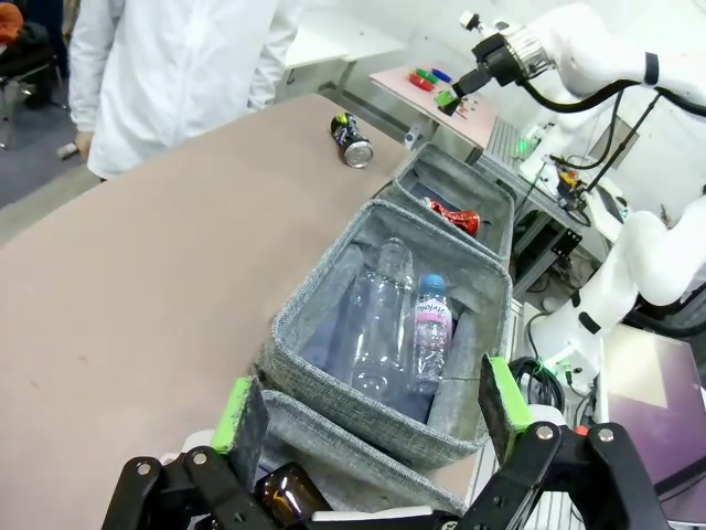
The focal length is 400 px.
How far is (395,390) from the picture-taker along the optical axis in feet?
1.435

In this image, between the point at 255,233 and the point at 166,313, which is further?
the point at 255,233

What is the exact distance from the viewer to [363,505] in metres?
0.328

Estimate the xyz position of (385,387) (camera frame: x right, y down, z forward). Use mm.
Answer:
(36, 129, 433)

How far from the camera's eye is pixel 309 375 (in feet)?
1.061

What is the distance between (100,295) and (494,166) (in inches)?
66.49

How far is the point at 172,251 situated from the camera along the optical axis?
1.469ft

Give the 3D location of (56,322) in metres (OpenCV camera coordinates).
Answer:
(-0.296, 0.052, 0.321)

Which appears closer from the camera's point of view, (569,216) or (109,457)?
(109,457)

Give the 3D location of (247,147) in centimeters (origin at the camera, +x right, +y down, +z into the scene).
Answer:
(-18.3, -21.4, 65.8)

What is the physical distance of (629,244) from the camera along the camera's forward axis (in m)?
0.648

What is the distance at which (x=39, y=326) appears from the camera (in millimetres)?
309

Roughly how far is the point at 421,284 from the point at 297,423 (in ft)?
0.972

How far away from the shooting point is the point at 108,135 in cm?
65.0

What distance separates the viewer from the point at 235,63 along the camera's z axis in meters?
0.696

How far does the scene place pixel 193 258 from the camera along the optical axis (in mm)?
454

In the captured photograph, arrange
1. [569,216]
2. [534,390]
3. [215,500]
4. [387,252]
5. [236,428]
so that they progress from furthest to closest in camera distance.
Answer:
1. [569,216]
2. [534,390]
3. [387,252]
4. [236,428]
5. [215,500]

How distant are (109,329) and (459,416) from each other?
0.382m

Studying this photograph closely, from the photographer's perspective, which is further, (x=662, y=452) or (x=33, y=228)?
(x=662, y=452)

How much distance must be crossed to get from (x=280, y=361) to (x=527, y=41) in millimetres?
633

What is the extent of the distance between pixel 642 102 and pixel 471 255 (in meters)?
2.865

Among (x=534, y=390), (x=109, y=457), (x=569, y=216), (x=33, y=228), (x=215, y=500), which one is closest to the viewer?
(x=215, y=500)

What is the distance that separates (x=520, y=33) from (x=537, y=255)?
162.6 centimetres
